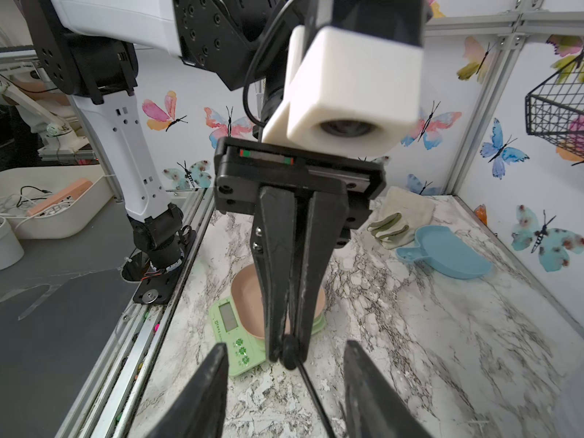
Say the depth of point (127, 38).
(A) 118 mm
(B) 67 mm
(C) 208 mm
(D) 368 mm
C
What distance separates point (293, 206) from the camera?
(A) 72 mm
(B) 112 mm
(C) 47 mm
B
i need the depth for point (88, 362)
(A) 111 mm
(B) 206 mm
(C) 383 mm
C
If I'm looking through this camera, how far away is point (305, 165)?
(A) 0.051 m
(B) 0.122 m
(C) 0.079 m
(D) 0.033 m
B
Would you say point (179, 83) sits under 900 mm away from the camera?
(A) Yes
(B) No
A
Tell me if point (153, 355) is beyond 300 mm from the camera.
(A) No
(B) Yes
B
